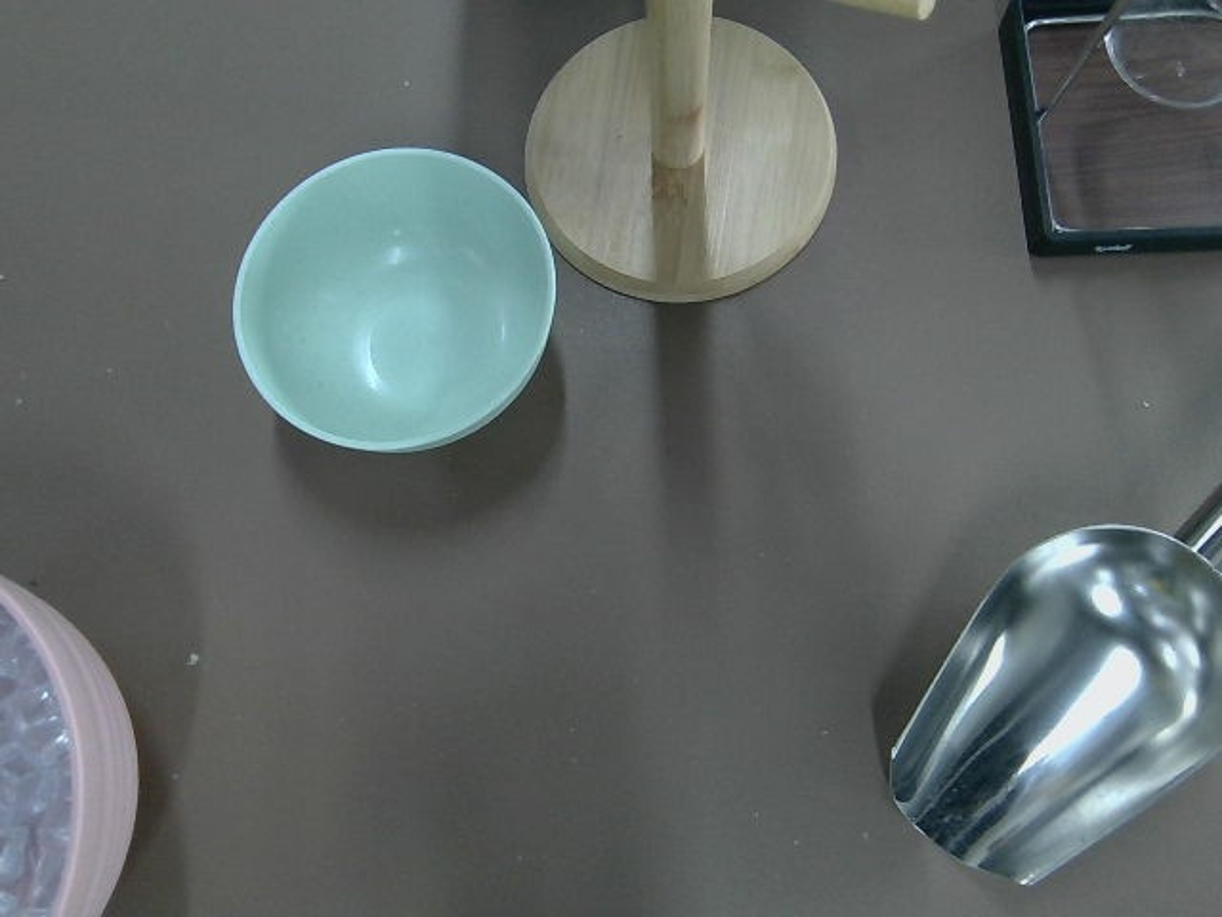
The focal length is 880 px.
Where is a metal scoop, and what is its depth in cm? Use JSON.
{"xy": [1060, 736], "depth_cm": 34.4}
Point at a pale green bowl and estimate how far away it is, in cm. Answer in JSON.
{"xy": [394, 298], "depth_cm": 41.5}
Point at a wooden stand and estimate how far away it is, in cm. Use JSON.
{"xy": [682, 153], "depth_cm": 41.0}
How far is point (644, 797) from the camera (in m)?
0.367
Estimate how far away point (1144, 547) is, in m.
0.344
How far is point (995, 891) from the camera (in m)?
0.351
